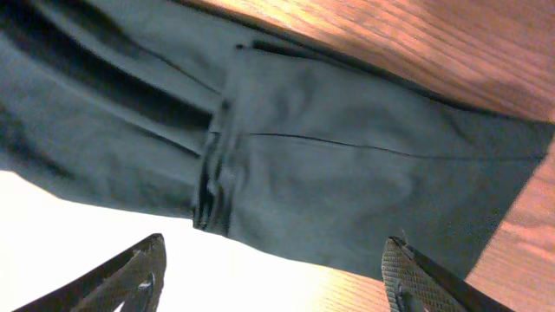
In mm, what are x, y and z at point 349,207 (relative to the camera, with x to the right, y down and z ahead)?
(49, 35, 186)

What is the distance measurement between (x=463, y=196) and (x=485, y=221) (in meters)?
0.028

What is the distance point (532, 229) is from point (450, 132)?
0.128m

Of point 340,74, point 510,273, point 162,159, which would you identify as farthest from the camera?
point 510,273

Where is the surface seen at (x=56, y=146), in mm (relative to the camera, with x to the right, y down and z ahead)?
(-150, -6, 191)

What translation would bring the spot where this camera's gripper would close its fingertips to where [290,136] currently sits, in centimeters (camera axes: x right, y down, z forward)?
(1.0, -4.7, 8.5)

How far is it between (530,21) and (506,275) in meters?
0.195

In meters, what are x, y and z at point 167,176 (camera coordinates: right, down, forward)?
(-0.074, 0.015, 0.194)

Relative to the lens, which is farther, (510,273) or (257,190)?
(510,273)

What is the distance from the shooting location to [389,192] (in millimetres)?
181

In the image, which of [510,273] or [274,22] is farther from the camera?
[510,273]

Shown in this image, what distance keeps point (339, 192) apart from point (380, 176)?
0.091 feet

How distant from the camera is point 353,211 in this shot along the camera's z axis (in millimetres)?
187

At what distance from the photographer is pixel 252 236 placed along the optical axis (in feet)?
0.638

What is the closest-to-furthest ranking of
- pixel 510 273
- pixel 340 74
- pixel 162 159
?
pixel 340 74 < pixel 162 159 < pixel 510 273

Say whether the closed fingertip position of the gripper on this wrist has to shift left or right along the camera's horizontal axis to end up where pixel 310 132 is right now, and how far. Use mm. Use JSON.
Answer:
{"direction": "right", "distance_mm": 22}

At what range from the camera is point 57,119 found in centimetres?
19.2

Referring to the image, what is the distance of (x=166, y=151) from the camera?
19.1 cm

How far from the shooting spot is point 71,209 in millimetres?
245

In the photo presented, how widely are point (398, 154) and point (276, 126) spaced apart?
7.8 centimetres

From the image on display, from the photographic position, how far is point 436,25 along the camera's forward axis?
0.587 ft

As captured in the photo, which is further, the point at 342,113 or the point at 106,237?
the point at 106,237

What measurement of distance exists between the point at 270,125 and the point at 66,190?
0.146 meters

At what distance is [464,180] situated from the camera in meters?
0.177

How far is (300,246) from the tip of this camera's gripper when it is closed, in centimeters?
10.9

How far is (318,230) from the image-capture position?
0.193m

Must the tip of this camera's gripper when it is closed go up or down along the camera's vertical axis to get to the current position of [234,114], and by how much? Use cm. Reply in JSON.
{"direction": "up", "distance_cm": 6.0}
